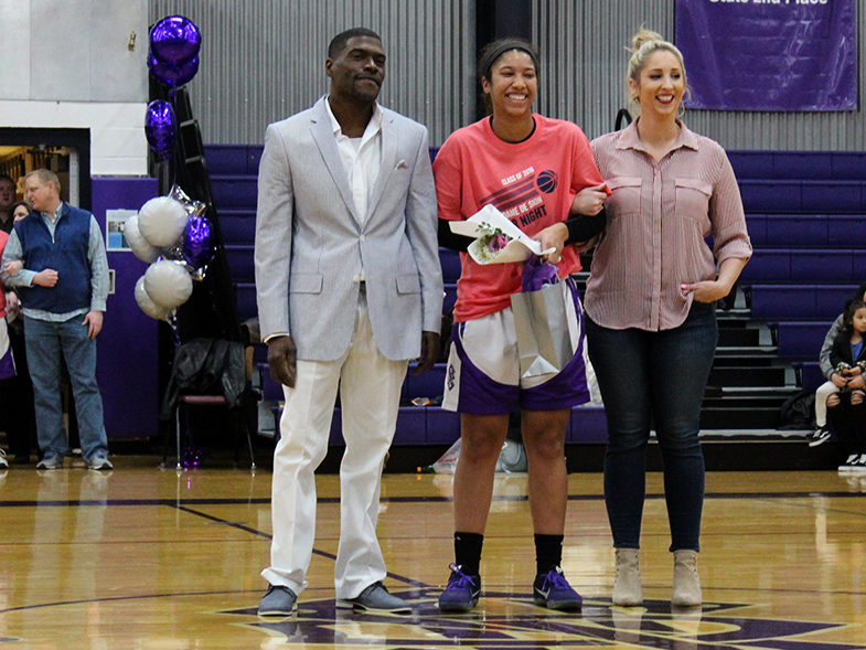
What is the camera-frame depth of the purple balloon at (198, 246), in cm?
1545.3
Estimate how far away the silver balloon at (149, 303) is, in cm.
1555.5
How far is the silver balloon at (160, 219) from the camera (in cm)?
1525.8
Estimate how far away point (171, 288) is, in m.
15.156
